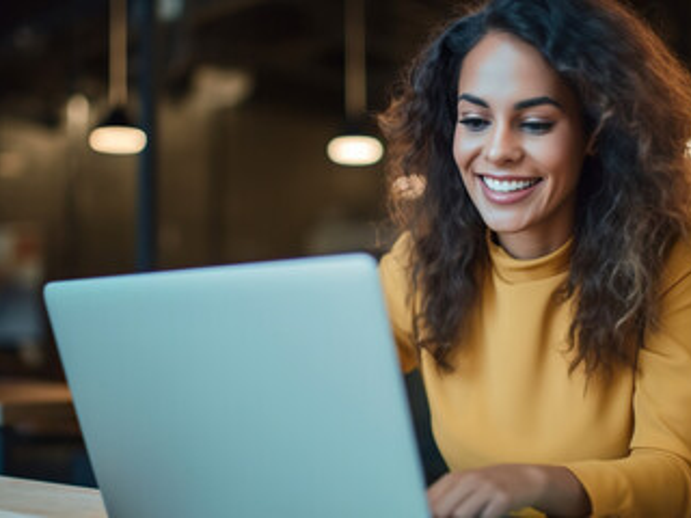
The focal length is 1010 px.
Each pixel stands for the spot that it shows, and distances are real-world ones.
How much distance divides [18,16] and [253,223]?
11.9ft

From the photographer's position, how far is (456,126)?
1481 mm

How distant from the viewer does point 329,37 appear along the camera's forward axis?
8452mm

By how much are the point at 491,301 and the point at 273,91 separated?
793 centimetres

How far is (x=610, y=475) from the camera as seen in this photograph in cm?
99

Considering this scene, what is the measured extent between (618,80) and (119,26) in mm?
5529

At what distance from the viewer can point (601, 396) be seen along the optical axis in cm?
129

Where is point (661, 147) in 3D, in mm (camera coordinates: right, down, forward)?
(436, -153, 1395)

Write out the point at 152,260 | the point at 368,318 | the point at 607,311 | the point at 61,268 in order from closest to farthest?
the point at 368,318 < the point at 607,311 < the point at 152,260 < the point at 61,268

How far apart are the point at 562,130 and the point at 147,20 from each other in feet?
15.2

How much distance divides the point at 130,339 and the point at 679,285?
2.47 feet

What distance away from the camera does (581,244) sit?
138 cm

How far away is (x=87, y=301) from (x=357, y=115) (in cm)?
756

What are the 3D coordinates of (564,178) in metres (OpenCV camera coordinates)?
(0.29, -0.11, 1.34)

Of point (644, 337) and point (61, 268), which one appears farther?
point (61, 268)

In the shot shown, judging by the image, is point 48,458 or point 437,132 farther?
point 48,458

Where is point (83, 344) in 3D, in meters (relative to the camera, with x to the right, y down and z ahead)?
(-0.23, 0.07, 0.87)

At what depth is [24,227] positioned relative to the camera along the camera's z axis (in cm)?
619

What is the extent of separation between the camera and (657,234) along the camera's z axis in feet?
4.41

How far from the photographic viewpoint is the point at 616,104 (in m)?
1.34

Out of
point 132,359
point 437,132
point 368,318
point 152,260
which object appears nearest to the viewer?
point 368,318

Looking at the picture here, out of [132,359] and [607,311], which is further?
[607,311]

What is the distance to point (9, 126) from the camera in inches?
232
